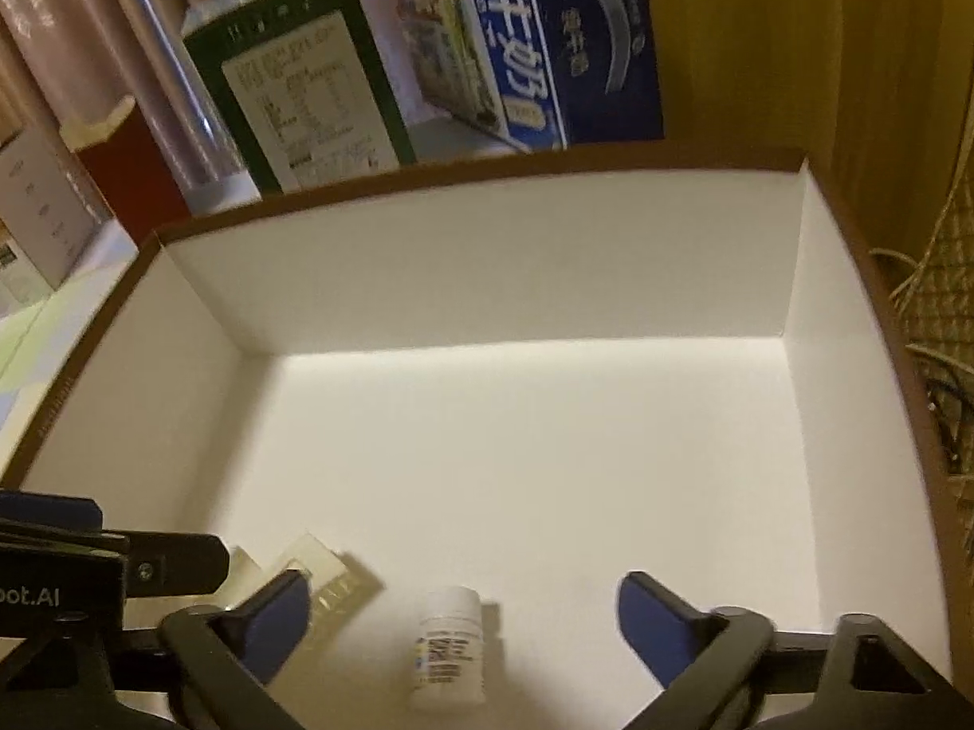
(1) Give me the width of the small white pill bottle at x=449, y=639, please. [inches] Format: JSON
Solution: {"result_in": 1.0}
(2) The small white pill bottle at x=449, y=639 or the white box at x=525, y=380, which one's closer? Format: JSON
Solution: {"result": "small white pill bottle"}
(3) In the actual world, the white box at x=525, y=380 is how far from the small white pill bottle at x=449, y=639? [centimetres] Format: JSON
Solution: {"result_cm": 15.0}
